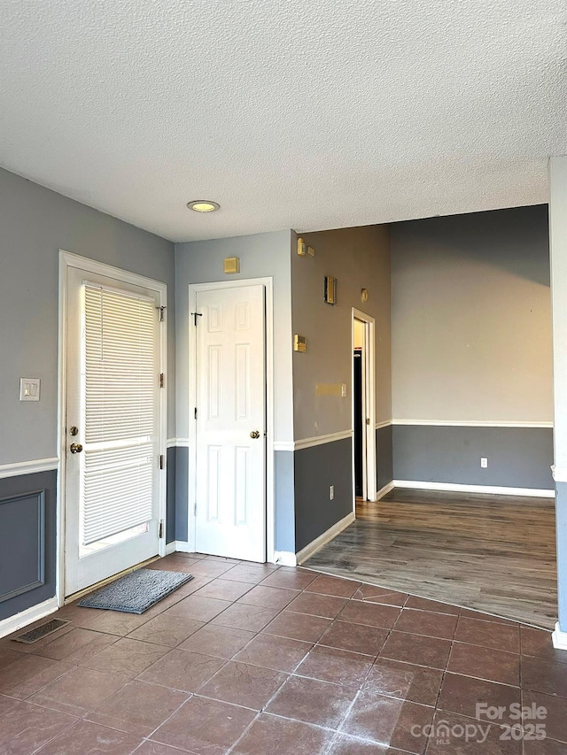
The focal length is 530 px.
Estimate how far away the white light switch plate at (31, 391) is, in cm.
293.0
